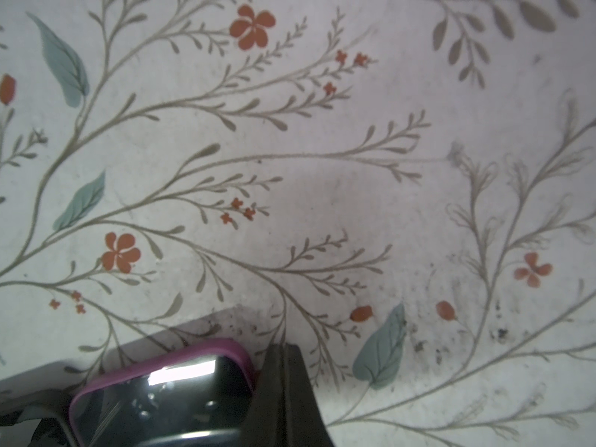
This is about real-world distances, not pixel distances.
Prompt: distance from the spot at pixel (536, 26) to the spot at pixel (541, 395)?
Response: 0.124 m.

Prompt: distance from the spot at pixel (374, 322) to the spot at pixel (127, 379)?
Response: 0.094 m.

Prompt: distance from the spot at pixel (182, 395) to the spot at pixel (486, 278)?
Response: 0.117 m.

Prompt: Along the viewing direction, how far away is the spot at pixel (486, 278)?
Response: 0.096 m.

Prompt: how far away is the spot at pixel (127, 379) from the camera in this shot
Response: 0.089 m.

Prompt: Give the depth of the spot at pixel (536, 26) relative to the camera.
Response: 0.084 m.

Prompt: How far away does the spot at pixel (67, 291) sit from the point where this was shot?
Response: 0.094 m.

